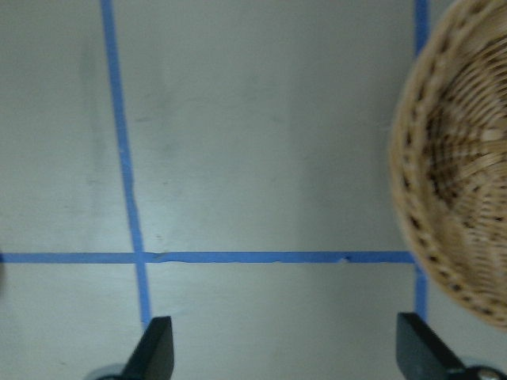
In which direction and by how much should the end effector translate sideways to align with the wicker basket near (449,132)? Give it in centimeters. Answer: 12.7 cm to the right
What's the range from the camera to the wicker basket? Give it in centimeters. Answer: 26.3 cm
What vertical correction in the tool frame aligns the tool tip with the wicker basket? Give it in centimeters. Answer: 8.7 cm up
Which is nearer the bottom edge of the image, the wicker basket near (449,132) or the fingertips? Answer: the fingertips
